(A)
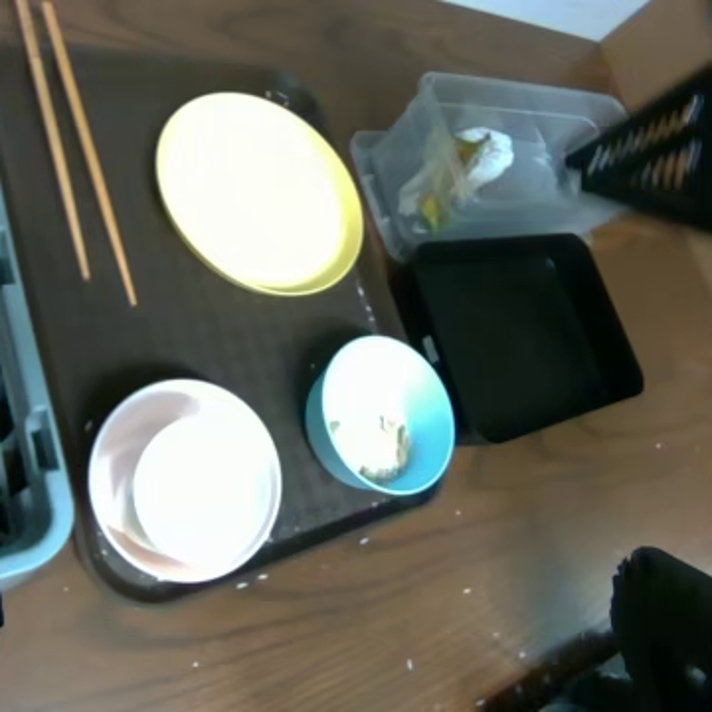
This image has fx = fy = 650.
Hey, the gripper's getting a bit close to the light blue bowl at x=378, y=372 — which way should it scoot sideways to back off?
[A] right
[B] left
[B] left
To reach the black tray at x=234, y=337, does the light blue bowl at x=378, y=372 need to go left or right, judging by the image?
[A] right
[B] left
[B] left
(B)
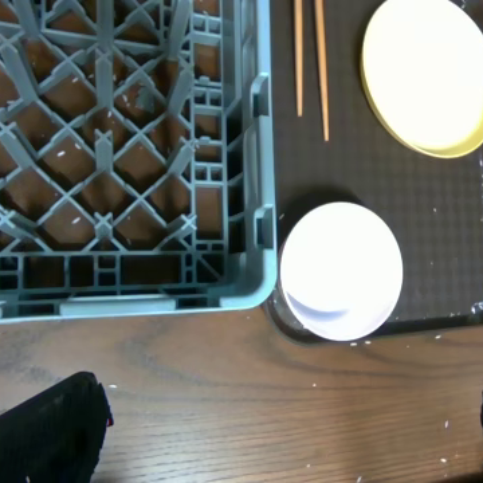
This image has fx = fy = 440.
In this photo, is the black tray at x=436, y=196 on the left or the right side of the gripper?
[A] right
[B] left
[A] right
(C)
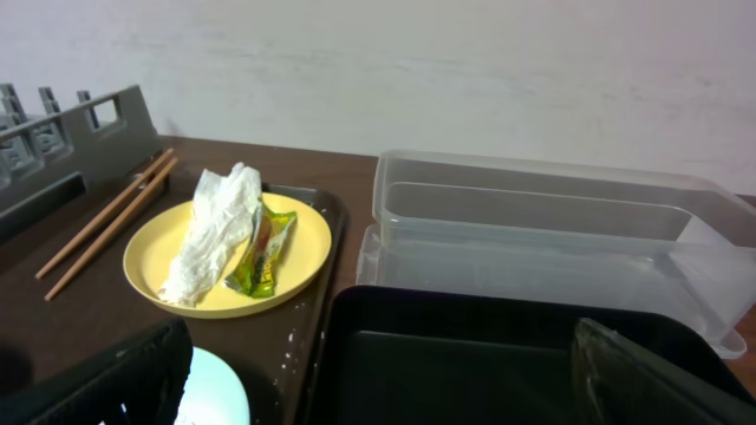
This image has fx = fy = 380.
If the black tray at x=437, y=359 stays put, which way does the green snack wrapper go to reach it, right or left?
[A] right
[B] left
[A] right
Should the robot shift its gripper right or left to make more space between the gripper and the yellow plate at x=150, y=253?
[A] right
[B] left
[A] right
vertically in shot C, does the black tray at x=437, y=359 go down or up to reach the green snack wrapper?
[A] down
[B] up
[B] up
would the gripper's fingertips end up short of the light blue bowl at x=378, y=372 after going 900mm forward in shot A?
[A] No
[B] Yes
[A] No
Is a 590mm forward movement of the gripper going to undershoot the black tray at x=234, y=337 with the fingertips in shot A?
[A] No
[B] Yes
[A] No
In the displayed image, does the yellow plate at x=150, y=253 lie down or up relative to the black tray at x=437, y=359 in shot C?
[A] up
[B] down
[A] up
